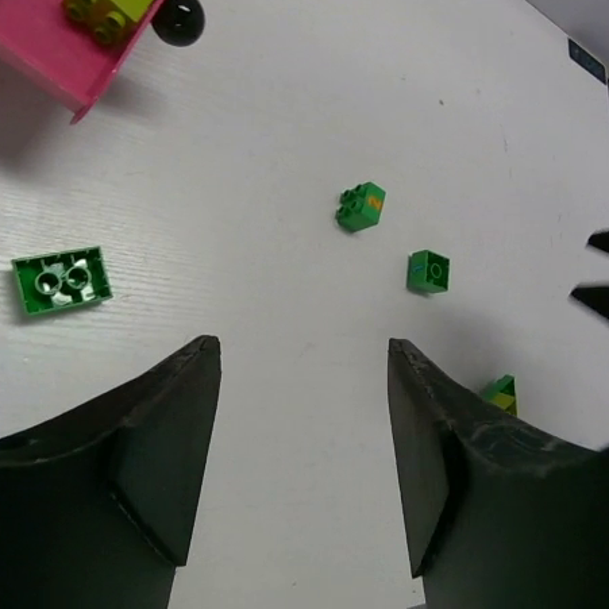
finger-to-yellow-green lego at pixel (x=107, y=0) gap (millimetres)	217
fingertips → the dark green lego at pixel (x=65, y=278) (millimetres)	203
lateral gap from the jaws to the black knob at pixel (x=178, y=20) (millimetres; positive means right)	-74
